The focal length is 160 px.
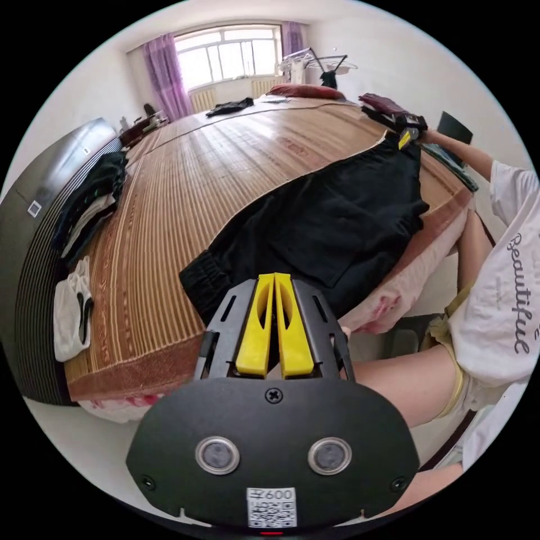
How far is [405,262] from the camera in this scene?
338 millimetres

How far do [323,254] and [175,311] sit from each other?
348mm

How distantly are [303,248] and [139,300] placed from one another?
16.62 inches

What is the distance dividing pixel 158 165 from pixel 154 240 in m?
0.630

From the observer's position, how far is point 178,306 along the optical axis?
12.22 inches

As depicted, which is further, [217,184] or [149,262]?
[217,184]

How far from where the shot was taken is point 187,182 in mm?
509

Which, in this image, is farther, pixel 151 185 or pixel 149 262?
pixel 151 185

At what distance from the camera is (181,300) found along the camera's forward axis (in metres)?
0.316

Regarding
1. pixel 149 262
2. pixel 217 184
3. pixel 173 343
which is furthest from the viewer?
pixel 217 184

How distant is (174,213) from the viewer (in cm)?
43.6

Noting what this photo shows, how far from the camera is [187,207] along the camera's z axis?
0.443 m

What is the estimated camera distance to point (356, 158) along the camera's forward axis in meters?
0.479

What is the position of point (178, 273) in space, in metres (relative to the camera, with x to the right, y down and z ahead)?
(-0.230, -0.003, 0.344)

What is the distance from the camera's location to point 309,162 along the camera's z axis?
526 millimetres

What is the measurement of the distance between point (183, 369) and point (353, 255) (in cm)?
42.7

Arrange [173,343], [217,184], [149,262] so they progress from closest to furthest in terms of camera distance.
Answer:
1. [173,343]
2. [149,262]
3. [217,184]

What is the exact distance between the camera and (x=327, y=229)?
0.358m

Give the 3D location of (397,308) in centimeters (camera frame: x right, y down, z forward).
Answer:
(34.1, 9.2, 35.3)

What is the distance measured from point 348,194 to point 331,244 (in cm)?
19.9

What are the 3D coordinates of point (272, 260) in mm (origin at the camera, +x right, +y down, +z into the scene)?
(-2, -30, 333)

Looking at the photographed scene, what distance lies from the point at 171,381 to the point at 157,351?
6.9 centimetres

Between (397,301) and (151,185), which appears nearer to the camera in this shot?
(397,301)
